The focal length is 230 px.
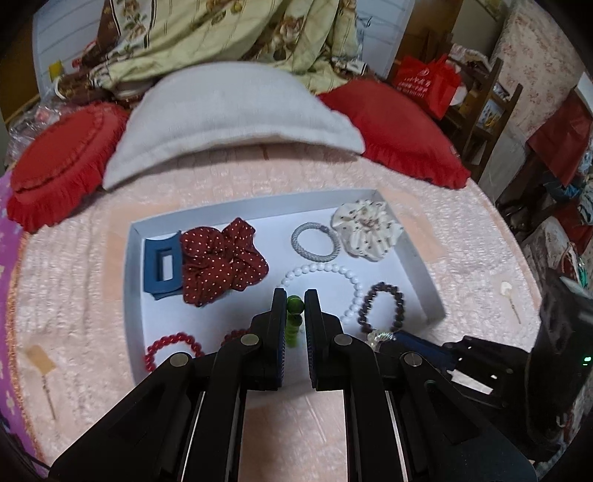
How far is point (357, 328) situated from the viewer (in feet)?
0.75

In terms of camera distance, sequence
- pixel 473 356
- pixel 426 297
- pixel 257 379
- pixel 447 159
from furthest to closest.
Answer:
pixel 447 159, pixel 426 297, pixel 473 356, pixel 257 379

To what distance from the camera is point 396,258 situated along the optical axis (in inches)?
11.46

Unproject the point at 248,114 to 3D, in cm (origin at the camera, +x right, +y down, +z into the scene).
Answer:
(-6.4, -18.3, 28.3)

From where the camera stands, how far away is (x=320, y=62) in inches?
27.79

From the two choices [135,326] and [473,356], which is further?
[135,326]

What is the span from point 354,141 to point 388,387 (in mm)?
354

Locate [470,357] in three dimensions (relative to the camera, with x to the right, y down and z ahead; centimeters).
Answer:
(13.7, 8.9, 12.1)

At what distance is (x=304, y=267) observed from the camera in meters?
0.26

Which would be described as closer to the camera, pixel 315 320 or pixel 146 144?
pixel 315 320

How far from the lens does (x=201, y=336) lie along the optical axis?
198mm

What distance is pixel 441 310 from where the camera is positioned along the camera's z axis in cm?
22.7

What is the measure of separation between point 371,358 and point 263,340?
0.133 feet

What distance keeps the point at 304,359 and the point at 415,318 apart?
15.0 cm

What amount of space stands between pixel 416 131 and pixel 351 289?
0.38 m

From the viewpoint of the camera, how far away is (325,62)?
708 mm

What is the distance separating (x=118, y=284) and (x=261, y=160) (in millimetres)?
277

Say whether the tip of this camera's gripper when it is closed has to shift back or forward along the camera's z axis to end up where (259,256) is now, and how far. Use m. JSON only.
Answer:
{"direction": "forward", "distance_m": 0.104}

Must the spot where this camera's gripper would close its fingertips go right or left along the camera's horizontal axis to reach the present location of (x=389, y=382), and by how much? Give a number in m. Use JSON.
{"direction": "right", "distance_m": 0.033}

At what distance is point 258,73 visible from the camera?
1.028 feet

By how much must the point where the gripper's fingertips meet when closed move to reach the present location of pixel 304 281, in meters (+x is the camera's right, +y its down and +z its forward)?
(0.013, 0.008, 0.119)

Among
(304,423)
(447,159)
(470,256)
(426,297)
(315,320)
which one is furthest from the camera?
(447,159)

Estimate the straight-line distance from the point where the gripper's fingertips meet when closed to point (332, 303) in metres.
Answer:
0.12

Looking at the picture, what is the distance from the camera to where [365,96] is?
1.409 ft

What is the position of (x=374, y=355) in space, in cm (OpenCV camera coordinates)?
(2.8, 3.9, 6.9)

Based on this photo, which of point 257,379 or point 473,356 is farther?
point 473,356

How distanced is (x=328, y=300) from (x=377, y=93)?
488 millimetres
